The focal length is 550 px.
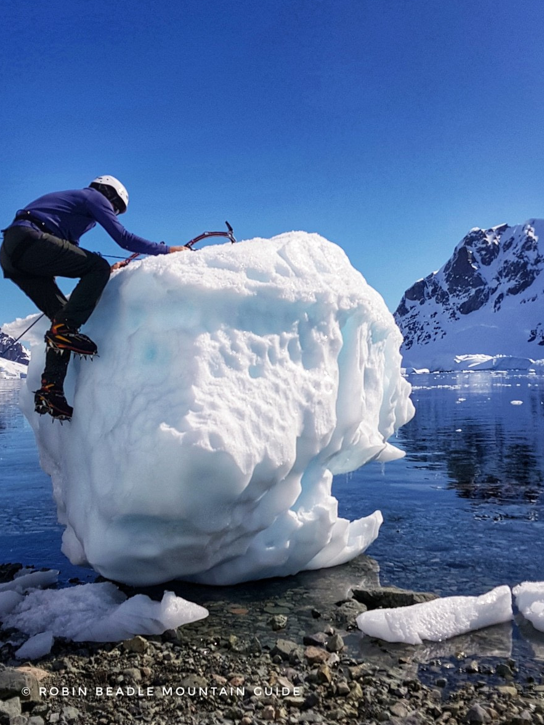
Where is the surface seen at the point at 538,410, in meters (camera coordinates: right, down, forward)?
(13.28, 2.39, 27.33)

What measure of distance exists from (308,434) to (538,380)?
62.6m

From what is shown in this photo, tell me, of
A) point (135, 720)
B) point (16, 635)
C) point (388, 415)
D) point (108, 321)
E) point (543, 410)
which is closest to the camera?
point (135, 720)

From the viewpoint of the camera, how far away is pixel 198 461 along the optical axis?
4614mm

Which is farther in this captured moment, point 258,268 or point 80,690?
point 258,268

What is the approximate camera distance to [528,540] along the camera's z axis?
750cm

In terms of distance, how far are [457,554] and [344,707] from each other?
3.83m

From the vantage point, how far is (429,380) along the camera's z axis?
7797cm

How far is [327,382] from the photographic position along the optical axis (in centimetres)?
606

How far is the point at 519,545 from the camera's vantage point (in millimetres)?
7321

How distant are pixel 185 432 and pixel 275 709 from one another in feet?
6.88

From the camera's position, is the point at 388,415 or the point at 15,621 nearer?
the point at 15,621

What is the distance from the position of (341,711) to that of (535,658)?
72.5 inches

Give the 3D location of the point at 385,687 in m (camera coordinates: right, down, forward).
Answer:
(0.80, 2.28, 3.85)

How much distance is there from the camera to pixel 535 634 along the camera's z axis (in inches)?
189

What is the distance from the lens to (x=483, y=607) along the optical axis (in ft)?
16.5

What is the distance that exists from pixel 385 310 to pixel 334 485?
504cm

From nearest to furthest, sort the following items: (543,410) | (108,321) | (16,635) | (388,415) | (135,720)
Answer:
1. (135,720)
2. (16,635)
3. (108,321)
4. (388,415)
5. (543,410)

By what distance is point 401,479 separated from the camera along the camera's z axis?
12.1 meters

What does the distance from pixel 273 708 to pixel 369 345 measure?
5.01 m

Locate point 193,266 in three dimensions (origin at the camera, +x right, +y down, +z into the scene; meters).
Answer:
(-0.77, -0.95, 5.42)

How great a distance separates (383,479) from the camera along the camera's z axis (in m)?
12.2

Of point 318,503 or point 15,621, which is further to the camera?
point 318,503
